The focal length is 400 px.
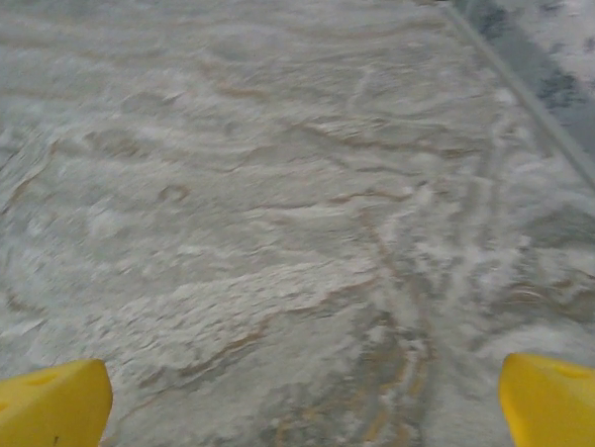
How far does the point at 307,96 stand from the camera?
0.259 metres

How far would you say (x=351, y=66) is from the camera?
0.284 metres

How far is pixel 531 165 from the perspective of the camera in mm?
233

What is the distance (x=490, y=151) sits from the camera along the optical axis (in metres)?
0.238

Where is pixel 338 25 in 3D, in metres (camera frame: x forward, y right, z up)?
(0.318, 0.034, 0.160)

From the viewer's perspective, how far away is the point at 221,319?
0.164 metres

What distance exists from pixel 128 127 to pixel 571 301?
0.248 meters

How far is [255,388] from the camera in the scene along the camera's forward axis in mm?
148

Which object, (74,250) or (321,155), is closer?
(74,250)

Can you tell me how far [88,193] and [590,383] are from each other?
0.685 ft

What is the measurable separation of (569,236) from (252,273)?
165 millimetres

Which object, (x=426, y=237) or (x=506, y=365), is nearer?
(x=506, y=365)

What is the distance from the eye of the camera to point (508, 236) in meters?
0.200

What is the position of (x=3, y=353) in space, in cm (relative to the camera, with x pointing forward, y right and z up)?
(15.0, -11.2, -5.0)

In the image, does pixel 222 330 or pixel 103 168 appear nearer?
pixel 222 330

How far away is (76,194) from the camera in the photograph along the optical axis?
0.649 feet

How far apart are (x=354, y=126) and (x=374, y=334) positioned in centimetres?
13.2

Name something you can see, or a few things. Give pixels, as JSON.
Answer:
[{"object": "metal frame rail", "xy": [538, 107]}]
